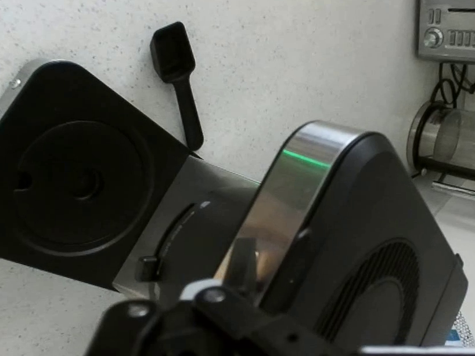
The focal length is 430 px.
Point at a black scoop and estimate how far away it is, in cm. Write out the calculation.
Pixel: (175, 59)
Endpoints: (163, 27), (199, 147)
Span in pixels = √((199 - 163)² + (147 - 27)²) = 125 px
True span ≈ 13.6 cm
Depth = focal length × true span / span in pixels = 430 × 13.6 / 125 = 46.8 cm
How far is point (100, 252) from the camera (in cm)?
41.2
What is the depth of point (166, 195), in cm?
45.8
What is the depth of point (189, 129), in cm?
48.0
